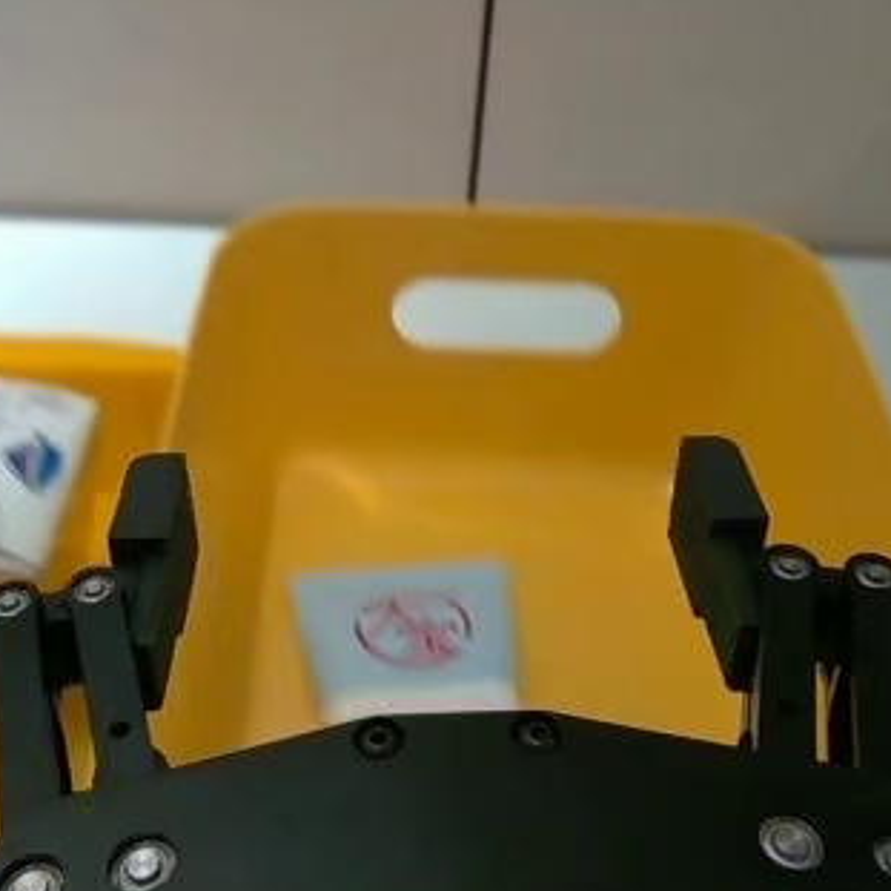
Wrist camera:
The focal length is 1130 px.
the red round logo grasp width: 3.9 cm
